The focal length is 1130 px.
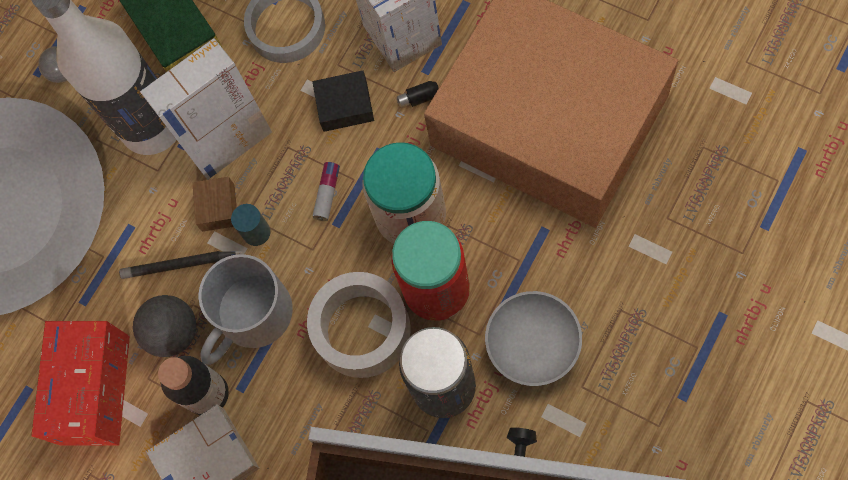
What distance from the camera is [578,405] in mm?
1180

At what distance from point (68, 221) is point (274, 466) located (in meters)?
0.372

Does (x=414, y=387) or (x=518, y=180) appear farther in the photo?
(x=518, y=180)

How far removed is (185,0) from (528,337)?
563 mm

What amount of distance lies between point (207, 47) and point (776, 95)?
2.060 ft

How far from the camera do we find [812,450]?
3.760 feet

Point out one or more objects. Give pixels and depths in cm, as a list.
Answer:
- block (214, 203): 125.6 cm
- ball (164, 326): 117.8 cm

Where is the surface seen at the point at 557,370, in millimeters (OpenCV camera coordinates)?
(140, 136, 1178)

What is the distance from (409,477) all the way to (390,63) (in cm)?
49.0

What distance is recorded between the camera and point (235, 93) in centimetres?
118.3

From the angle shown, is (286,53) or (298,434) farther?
(286,53)

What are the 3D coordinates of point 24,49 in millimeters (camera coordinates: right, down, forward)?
(-484, -231, 1367)

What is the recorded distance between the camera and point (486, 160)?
1.225 m

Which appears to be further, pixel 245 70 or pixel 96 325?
pixel 245 70

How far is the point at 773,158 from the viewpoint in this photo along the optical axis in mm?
1243

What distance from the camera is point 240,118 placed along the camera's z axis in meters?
1.231

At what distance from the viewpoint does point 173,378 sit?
1101 mm

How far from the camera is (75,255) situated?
4.135 feet
